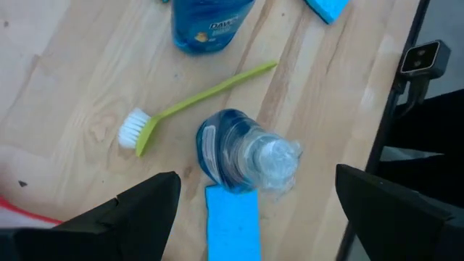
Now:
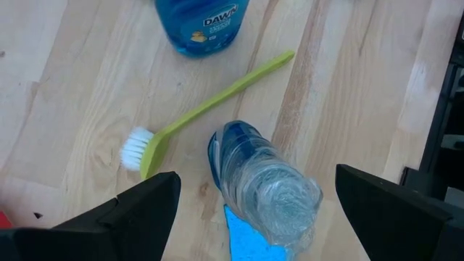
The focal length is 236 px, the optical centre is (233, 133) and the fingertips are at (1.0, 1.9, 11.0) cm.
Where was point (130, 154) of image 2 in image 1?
[128, 132]
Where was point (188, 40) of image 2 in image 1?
[192, 39]
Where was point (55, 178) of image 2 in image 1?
[47, 149]
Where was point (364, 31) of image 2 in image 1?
[331, 54]
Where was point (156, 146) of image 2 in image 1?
[153, 127]
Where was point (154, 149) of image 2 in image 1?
[151, 130]
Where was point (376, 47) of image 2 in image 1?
[340, 69]
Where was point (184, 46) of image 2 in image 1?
[187, 43]
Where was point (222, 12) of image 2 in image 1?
[226, 20]
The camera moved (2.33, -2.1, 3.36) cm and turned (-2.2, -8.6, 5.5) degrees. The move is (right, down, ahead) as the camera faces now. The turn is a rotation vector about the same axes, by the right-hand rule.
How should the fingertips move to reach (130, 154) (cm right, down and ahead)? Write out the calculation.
In image 1: (128, 132)
Lens distortion: small
With the camera's turn undone = (128, 132) rotated by (2.2, 8.6, -5.5) degrees = (168, 131)
Disparity in x = 168 - 130 = 38 px
Pixels from centre = 168 - 233 = -65 px
Depth = (focal length * move right - pixels from centre * move ahead) / disparity = (236 * 2.33 - (-65) * 3.36) / 38 = (549.88 - (-218.4)) / 38 = 768.28 / 38 = 20.2 cm
Right of the camera = (x - centre x) * depth / focal length = (130 - 233) * 20.2 / 236 = -8.8 cm
Down from the camera = (y - centre y) * depth / focal length = (154 - 133) * 20.2 / 236 = 1.8 cm
From the fingertips = (right, down, depth) - fingertips = (-8.8, 1.8, 20.2) - (1.0, 1.9, 11.0) = (-9.8, -0.1, 9.2) cm
Between the fingers? no
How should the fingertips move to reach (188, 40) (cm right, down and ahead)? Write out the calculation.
In image 1: (192, 39)
Lens distortion: small
With the camera's turn undone = (192, 39) rotated by (2.2, 8.6, -5.5) degrees = (218, 33)
Disparity in x = 218 - 188 = 30 px
Pixels from centre = 218 - 233 = -15 px
Depth = (focal length * move right - pixels from centre * move ahead) / disparity = (236 * 2.33 - (-15) * 3.36) / 30 = (549.88 - (-50.4)) / 30 = 600.28 / 30 = 20.0 cm
Right of the camera = (x - centre x) * depth / focal length = (188 - 233) * 20.0 / 236 = -3.8 cm
Down from the camera = (y - centre y) * depth / focal length = (40 - 133) * 20.0 / 236 = -7.9 cm
From the fingertips = (right, down, depth) - fingertips = (-3.8, -7.9, 20.0) - (1.0, 1.9, 11.0) = (-4.8, -9.8, 9.0) cm
Between the fingers? no
